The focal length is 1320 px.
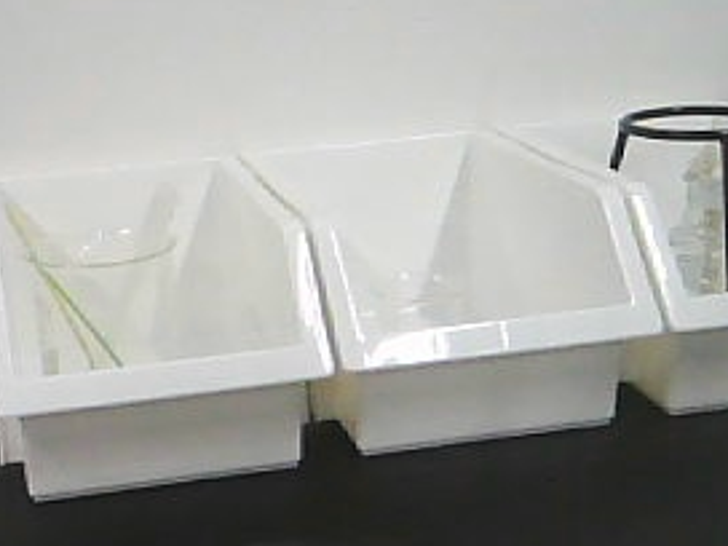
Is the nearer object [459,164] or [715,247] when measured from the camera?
[715,247]

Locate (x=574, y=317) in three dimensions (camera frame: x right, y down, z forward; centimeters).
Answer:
(9.7, 2.1, 63.2)

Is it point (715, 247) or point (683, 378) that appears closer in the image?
point (683, 378)

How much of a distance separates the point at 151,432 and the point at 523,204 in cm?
26.7

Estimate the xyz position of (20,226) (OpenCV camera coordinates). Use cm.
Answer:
(-19.4, -2.7, 72.9)

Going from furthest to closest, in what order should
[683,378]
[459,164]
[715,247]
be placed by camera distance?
[459,164]
[715,247]
[683,378]

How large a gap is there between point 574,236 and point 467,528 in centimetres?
18.8

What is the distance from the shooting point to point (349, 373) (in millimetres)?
601

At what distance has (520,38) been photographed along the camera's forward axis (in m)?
0.83

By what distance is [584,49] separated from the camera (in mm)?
848

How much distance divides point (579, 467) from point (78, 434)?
0.23 m

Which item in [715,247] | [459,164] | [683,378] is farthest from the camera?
[459,164]

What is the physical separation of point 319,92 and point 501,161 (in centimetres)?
11.7

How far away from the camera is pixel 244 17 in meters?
0.78

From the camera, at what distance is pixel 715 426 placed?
0.67 m

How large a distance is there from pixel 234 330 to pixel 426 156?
0.684 ft

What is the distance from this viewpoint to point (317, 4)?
79.1 centimetres

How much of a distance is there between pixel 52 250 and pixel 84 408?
22.5 centimetres

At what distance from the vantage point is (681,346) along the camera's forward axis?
0.66 metres

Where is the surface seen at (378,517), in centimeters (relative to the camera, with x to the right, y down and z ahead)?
(0.6, 10.8, 58.0)

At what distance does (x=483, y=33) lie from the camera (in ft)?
2.71

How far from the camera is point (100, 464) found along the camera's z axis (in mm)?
597
